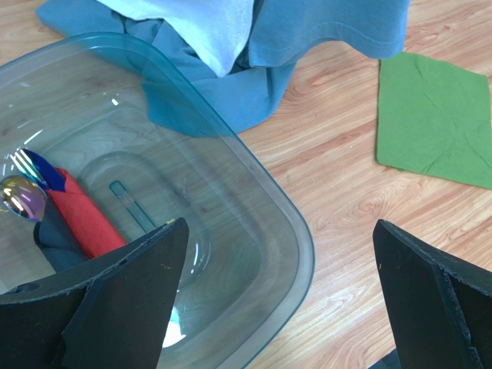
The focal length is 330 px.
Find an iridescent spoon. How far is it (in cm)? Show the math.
Position in the image: (22, 197)
Opposite edges: (1, 181), (44, 213)
Size in pixels = √((44 - 1)² + (213 - 181)²) = 54 px
Real size ≈ 5.4 cm
Distance from the camera = focal length · real size / size in pixels = 330 · 5.4 / 54 = 33.0 cm
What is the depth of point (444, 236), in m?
0.46
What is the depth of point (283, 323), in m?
0.31
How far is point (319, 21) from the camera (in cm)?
33.2
